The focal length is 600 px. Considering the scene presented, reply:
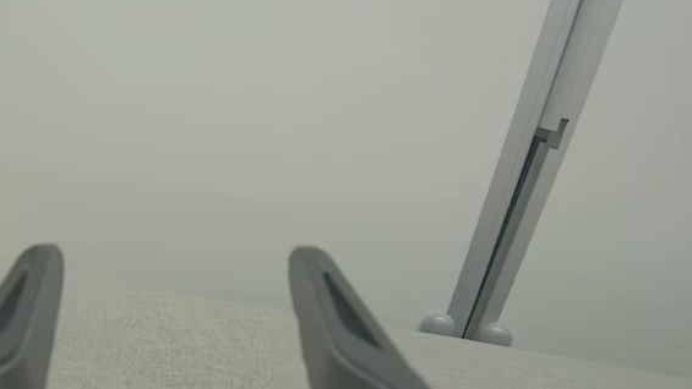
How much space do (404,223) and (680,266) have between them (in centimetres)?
33.0

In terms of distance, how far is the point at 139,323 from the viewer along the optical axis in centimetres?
40.0

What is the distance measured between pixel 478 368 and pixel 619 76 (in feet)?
1.407

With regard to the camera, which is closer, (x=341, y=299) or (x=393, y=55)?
(x=341, y=299)

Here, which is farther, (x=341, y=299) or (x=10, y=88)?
(x=10, y=88)

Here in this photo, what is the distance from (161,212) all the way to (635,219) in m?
0.564

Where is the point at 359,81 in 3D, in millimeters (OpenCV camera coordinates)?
(12, -128, 712)

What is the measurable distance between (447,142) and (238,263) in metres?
0.291

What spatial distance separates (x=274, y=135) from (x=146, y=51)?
0.591 ft

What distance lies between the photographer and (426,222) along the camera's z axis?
775 mm

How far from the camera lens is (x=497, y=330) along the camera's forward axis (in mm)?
826

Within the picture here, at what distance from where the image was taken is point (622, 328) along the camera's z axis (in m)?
0.847

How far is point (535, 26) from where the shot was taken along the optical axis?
2.344 ft

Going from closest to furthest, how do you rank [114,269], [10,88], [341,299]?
1. [341,299]
2. [10,88]
3. [114,269]

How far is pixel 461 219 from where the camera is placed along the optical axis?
30.65 inches

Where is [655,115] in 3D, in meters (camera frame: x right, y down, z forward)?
(0.330, -0.085, 0.759)

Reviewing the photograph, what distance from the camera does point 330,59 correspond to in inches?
27.57

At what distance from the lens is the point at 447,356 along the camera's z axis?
0.466 metres

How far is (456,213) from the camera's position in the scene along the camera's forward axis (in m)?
0.775

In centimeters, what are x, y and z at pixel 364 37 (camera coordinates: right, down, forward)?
(1.7, -17.4, 69.7)

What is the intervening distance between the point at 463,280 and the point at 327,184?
0.214 meters

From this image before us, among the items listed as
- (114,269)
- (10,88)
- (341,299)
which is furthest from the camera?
(114,269)

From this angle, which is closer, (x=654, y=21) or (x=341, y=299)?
(x=341, y=299)
